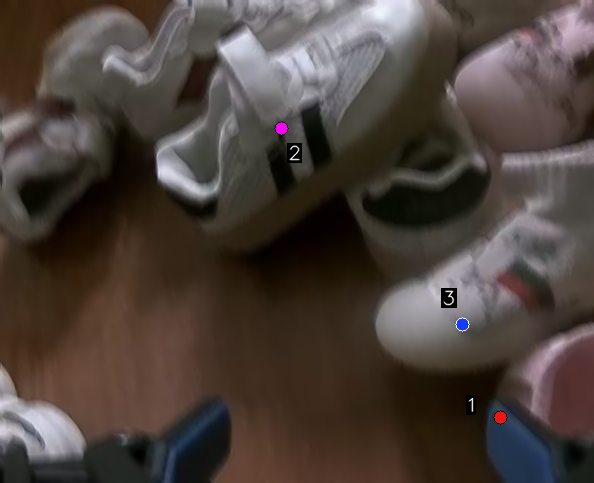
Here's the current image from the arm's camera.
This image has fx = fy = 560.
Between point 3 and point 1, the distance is four inches.
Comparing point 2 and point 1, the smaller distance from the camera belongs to point 1.
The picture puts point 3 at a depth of eight inches.
